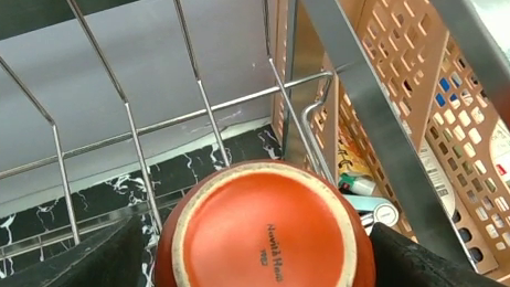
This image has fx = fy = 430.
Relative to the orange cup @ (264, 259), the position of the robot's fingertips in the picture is higher.
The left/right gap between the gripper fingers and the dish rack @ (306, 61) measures 0.027 meters right.
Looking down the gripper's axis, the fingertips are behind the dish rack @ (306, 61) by 0.118 meters.
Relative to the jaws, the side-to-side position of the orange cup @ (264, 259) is 0.004 meters right.
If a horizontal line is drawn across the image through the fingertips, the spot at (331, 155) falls above it.
